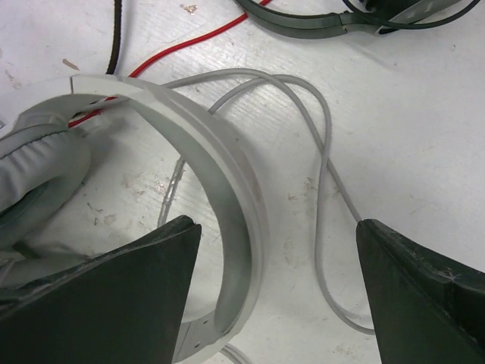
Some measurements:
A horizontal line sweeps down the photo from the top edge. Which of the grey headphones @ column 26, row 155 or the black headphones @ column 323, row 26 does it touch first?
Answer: the black headphones
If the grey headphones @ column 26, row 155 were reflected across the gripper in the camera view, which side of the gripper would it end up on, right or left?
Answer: right
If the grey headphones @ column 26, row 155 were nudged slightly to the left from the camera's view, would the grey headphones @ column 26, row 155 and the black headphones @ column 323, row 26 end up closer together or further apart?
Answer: further apart
